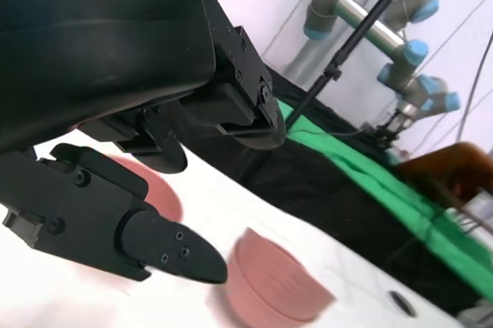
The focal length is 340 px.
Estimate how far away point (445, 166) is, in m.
1.063
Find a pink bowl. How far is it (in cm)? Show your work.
Location: (281, 281)
Opposite edges: (239, 241), (317, 316)
Span in the image = √((317 - 239)² + (316 - 241)²) = 108 px
Actual span ≈ 10.7 cm
Depth = focal length × actual span / span in the image = 340 × 10.7 / 108 = 33.7 cm
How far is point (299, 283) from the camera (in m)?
0.322
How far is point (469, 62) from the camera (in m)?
1.800
